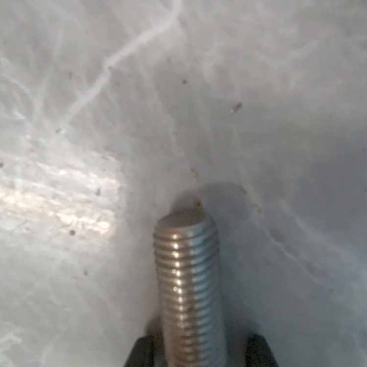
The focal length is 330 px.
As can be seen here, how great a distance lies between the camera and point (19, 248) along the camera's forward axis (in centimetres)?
9.3

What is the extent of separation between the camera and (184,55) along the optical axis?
0.242ft

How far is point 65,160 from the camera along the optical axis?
0.08 meters

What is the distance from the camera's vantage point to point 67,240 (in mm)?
91

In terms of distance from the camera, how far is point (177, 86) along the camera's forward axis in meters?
0.08

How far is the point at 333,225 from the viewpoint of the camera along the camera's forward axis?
0.08m

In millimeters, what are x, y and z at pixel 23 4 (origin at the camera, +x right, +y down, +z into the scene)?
(-35, -37, 73)

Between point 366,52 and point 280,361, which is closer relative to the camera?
point 366,52

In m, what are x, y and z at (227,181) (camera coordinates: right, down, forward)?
(0.011, -0.001, 0.083)

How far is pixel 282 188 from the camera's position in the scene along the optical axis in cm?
8.2

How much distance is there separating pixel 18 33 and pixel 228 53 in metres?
0.05

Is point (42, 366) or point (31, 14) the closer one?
point (31, 14)

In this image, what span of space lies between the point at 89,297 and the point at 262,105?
68mm

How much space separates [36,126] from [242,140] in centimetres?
5.0

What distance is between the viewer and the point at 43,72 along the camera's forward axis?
77 mm

